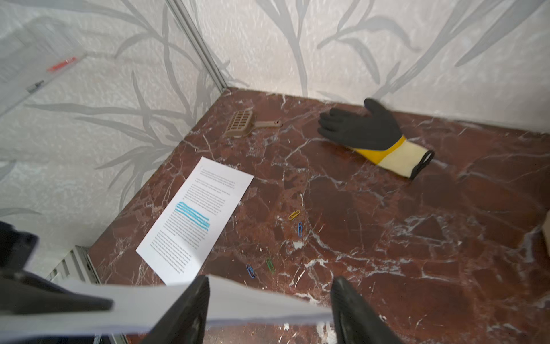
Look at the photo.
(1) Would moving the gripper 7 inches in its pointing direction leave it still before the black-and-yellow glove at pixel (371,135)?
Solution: yes
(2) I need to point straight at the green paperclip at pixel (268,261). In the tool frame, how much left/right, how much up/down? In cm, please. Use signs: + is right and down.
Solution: -0.3, 22.8
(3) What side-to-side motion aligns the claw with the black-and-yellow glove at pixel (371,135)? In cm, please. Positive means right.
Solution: 21.6
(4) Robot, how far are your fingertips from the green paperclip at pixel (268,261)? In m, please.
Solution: 0.310
